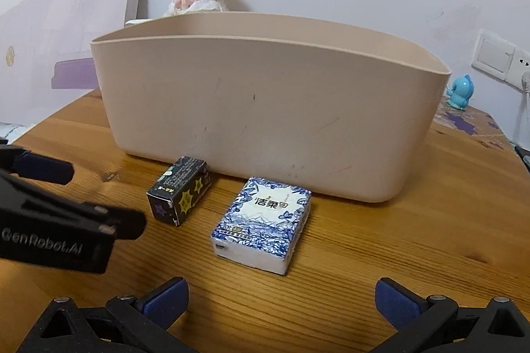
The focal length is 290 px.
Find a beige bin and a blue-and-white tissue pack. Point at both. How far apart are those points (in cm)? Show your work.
Beige bin: pixel (321, 106), depth ≈ 16.8 cm
Blue-and-white tissue pack: pixel (258, 233), depth ≈ 17.2 cm
Gap in the image plane ≈ 8.5 cm
Depth gap = 17.2 − 16.8 = 0.4 cm
Straight-line distance = √(gap in the image plane² + depth gap²) = √(8.5² + 0.4²) = 8.5 cm
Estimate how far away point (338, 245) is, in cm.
19.9
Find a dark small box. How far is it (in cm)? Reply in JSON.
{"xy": [186, 180], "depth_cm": 19.9}
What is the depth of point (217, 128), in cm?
19.6
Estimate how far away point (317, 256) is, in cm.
19.1
